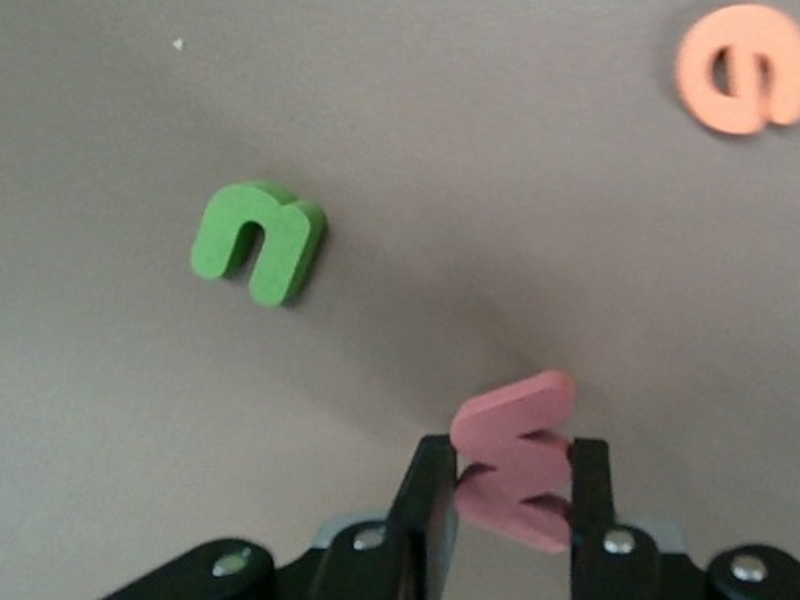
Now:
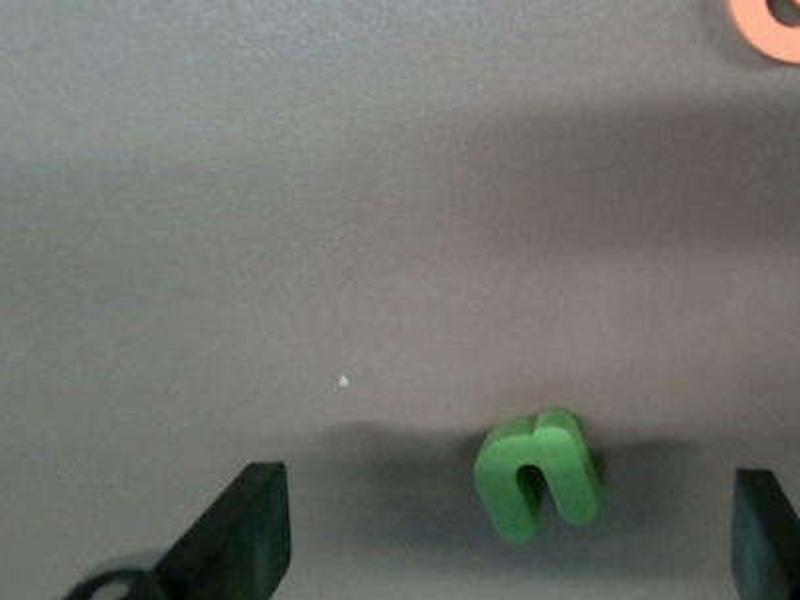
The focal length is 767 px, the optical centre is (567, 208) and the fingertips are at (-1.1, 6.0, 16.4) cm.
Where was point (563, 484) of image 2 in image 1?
[272, 259]
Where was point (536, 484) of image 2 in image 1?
[252, 244]
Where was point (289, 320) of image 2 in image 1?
out of view
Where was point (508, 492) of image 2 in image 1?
[225, 232]
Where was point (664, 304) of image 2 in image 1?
[461, 201]
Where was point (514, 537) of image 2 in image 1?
[200, 270]
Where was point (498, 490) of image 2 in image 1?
[219, 224]
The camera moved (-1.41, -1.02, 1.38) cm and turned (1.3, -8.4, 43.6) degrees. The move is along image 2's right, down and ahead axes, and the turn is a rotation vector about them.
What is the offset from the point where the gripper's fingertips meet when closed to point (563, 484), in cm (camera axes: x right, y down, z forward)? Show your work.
In image 1: (272, 259)
Lens distortion: small
Without the rotation = (272, 259) rotated by (-1.3, 8.4, -43.6) degrees = (501, 416)
Disparity in y = 416 − 484 = -68 px
Pixels from centre = 416 − 208 = 208 px
Depth = (focal length × move down − pixels from centre × move ahead) / disparity = (767 × (-1.02) − 208 × 1.38) / (-68) = (-782.34 − 287.04) / (-68) = -1069.38 / (-68) = 15.7 cm
Right of the camera = (x − centre x) × depth / focal length = (563 − 567) × 15.7 / 767 = -0.1 cm
Down from the camera = (y − centre y) × depth / focal length = (484 − 208) × 15.7 / 767 = 5.6 cm
From the fingertips = (right, down, depth) − fingertips = (-0.1, 5.6, 15.7) − (-1.1, 6.0, 16.4) = (1.0, -0.4, -0.7) cm
Between the fingers? yes
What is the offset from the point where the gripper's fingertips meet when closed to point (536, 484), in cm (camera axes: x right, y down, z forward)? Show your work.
In image 1: (252, 244)
Lens distortion: small
Without the rotation = (252, 244) rotated by (-1.3, 8.4, -43.6) degrees = (478, 418)
Disparity in y = 418 − 484 = -66 px
Pixels from centre = 418 − 208 = 210 px
Depth = (focal length × move down − pixels from centre × move ahead) / disparity = (767 × (-1.02) − 210 × 1.38) / (-66) = (-782.34 − 289.8) / (-66) = -1072.14 / (-66) = 16.2 cm
Right of the camera = (x − centre x) × depth / focal length = (536 − 567) × 16.2 / 767 = -0.7 cm
Down from the camera = (y − centre y) × depth / focal length = (484 − 208) × 16.2 / 767 = 5.8 cm
From the fingertips = (right, down, depth) − fingertips = (-0.7, 5.8, 16.2) − (-1.1, 6.0, 16.4) = (0.4, -0.2, -0.2) cm
Between the fingers? yes
